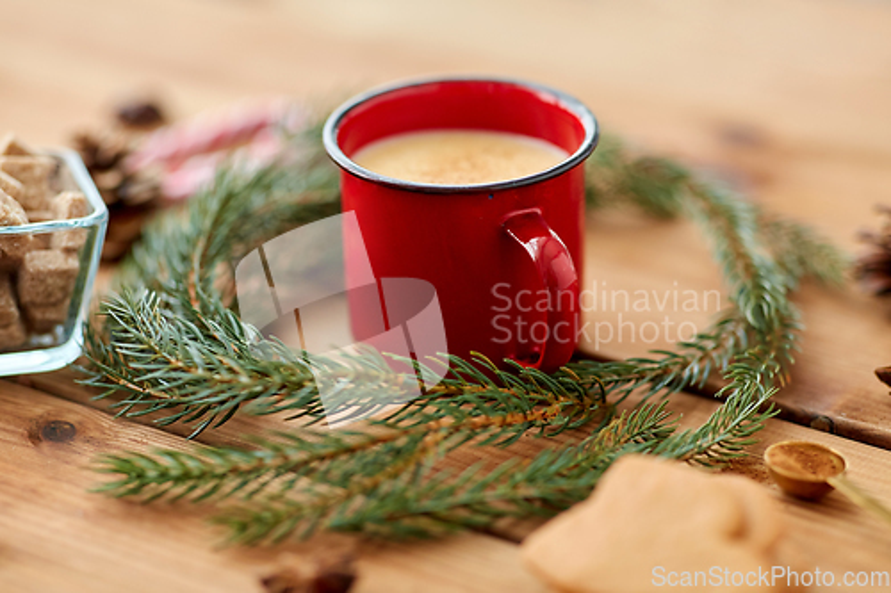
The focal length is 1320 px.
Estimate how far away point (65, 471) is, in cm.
39.1
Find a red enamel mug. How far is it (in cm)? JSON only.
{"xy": [476, 225], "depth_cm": 39.8}
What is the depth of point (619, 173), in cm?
54.0
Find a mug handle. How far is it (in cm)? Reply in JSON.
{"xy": [553, 284], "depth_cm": 39.4}
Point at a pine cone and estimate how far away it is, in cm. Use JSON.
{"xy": [118, 178], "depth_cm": 51.6}
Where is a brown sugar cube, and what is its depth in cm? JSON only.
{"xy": [47, 276], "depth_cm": 41.3}
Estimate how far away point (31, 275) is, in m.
0.410
